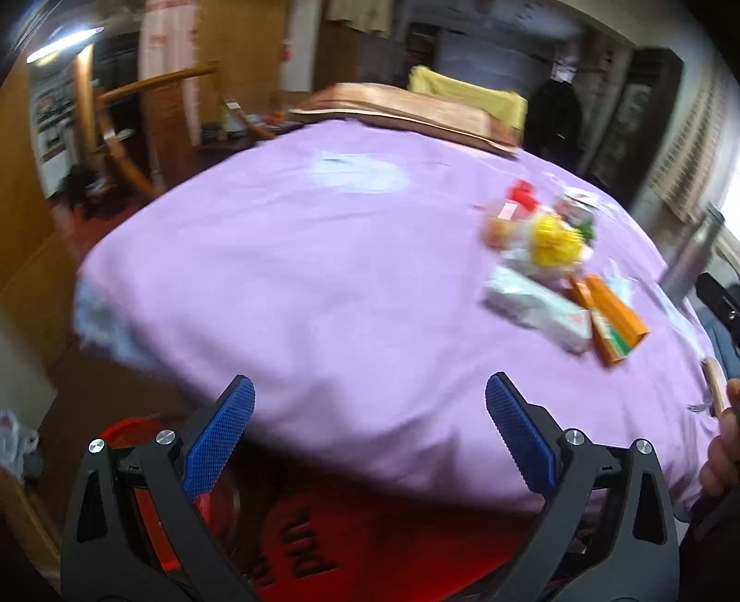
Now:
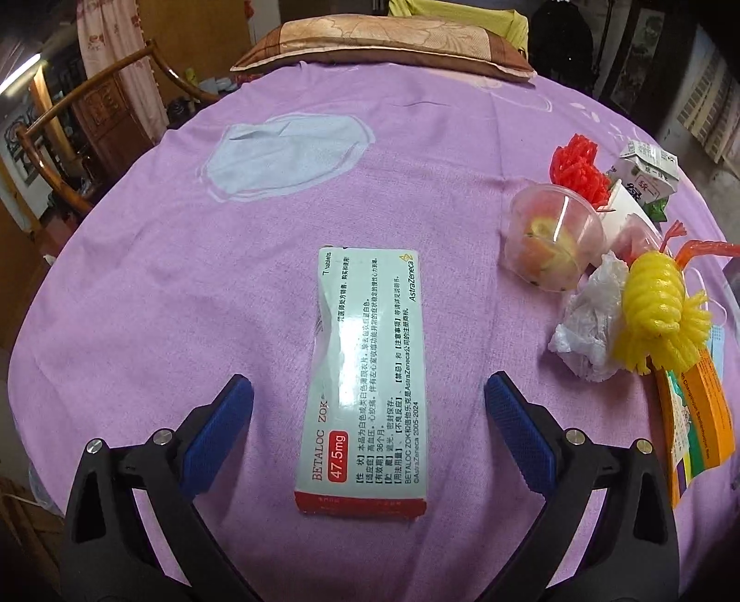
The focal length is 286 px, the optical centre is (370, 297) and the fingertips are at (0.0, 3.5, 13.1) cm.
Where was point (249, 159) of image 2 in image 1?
[338, 173]
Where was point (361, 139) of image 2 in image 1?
[403, 178]
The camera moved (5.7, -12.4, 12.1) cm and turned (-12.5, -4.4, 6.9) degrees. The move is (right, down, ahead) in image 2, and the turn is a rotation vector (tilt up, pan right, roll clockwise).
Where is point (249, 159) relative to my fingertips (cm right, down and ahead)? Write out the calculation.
Same point in image 1: (338, 173)
Lens distortion: too large to triangulate
Estimated depth: about 19.9 cm
Right of the camera: about -9.9 cm
Down from the camera: about -11.2 cm
Offset = (right, down, depth) - fingertips = (-9.9, -11.2, 19.9) - (0.0, 3.5, 13.1) = (-9.9, -14.7, 6.8) cm
Between the fingers? no
